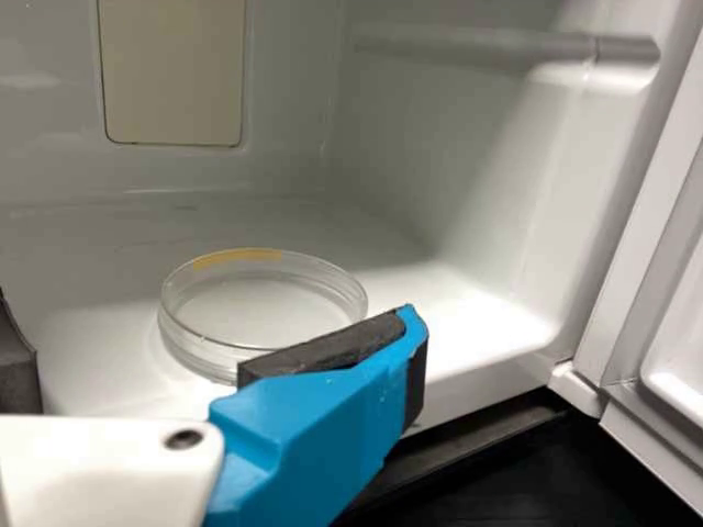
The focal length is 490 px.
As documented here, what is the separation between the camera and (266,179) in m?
0.429

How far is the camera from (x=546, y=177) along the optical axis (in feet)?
0.837

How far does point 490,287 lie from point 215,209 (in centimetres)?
21.7

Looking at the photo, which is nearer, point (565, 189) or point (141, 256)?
point (565, 189)

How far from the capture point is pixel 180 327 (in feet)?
0.670

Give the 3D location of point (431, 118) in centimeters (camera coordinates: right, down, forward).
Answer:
(5.6, -9.4, 33.1)

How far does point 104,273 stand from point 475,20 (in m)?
0.255

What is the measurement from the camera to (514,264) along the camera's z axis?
0.914 ft

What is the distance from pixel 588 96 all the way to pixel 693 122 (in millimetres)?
46

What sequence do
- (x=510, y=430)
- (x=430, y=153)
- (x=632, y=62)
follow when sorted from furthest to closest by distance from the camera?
(x=430, y=153) → (x=510, y=430) → (x=632, y=62)

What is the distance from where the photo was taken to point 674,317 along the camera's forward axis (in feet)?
0.700

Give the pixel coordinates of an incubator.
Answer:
(483, 313)

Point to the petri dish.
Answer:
(261, 309)

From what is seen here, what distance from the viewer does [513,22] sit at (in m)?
0.264

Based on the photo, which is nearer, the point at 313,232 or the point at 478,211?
the point at 478,211

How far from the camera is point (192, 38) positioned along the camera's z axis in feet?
1.183

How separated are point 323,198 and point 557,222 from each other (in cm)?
23.0

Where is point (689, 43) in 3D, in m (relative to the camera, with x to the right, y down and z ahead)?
(0.142, -0.089, 0.204)

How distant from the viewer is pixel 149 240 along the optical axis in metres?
0.320
